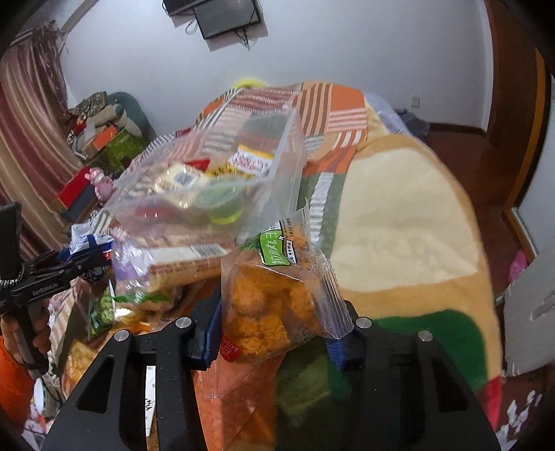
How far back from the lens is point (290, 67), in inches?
I'd say 45 in.
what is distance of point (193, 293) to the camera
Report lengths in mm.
That's 186 mm.
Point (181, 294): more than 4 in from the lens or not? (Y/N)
Y
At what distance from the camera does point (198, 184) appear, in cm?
It's about 24 cm away.
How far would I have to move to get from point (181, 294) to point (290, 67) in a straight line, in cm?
I'd say 151 cm.
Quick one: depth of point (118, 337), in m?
0.06 m from the camera.
